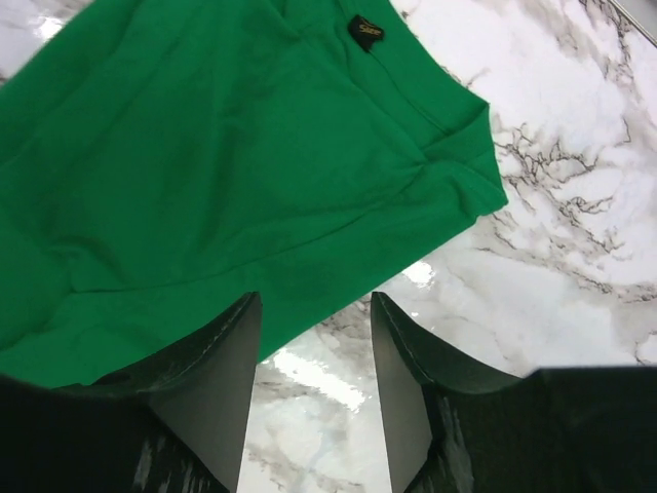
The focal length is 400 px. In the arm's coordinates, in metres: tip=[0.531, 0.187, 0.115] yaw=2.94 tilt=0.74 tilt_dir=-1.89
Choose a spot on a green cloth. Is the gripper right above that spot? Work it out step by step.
Green cloth: pixel (203, 153)
Where the gripper would land: (306, 263)
Error right in the picture ≈ -0.054 m
Error up in the picture ≈ 0.063 m
Picture right, in the arm's axes = (cos(yaw), sin(yaw)) = (cos(2.94), sin(2.94)) = (-0.980, 0.200)
Picture up, in the arm's axes = (-sin(yaw), cos(yaw)) = (-0.200, -0.980)
Move = error right × picture right + error up × picture up = -0.054 × (-0.980, 0.200) + 0.063 × (-0.200, -0.980) = (0.040, -0.073) m
New position = tip + move = (0.531, 0.187) + (0.040, -0.073) = (0.571, 0.114) m
Length of the move = √(0.040² + (-0.073)²) = 0.083 m
Lined up (within 0.02 m)? 0.083 ≥ 0.02, so no
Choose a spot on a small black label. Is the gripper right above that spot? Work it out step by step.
Small black label: pixel (363, 31)
Where the gripper would land: (306, 263)
Error right in the picture ≈ 0.034 m
Error up in the picture ≈ 0.125 m
Picture right, in the arm's axes = (cos(yaw), sin(yaw)) = (cos(2.94), sin(2.94)) = (-0.980, 0.200)
Picture up, in the arm's axes = (-sin(yaw), cos(yaw)) = (-0.200, -0.980)
Move = error right × picture right + error up × picture up = 0.034 × (-0.980, 0.200) + 0.125 × (-0.200, -0.980) = (-0.058, -0.116) m
New position = tip + move = (0.531, 0.187) + (-0.058, -0.116) = (0.473, 0.071) m
Length of the move = √((-0.058)² + (-0.116)²) = 0.130 m
Lined up (within 0.02 m)? 0.130 ≥ 0.02, so no
